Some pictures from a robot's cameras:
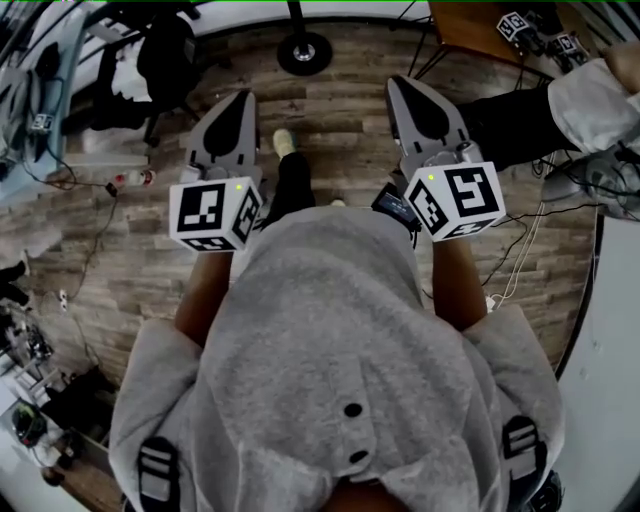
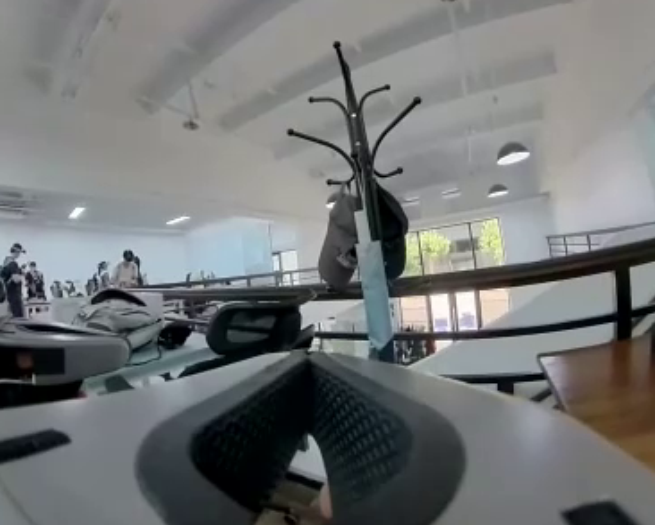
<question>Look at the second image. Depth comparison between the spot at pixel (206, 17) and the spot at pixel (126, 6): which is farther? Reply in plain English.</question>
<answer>Of the spot at pixel (206, 17) and the spot at pixel (126, 6), the one sitting further away is the spot at pixel (206, 17).</answer>
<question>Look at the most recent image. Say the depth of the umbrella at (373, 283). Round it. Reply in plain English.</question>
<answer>In camera coordinates, the umbrella at (373, 283) has a depth of 0.7 m.</answer>
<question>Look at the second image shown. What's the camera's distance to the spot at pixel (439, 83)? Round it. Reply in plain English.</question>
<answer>In camera coordinates, the spot at pixel (439, 83) has a depth of 3.5 m.</answer>
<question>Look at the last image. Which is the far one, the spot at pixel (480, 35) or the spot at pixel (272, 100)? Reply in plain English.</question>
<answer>Between the spot at pixel (480, 35) and the spot at pixel (272, 100), the more distant from the lens is the spot at pixel (272, 100).</answer>
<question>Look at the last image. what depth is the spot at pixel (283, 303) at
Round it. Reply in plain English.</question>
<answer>The spot at pixel (283, 303) is at a depth of 0.7 m.</answer>
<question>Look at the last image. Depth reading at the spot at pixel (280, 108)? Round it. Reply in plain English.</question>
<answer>Seen from the camera, the spot at pixel (280, 108) lies at a depth of 3.9 m.</answer>
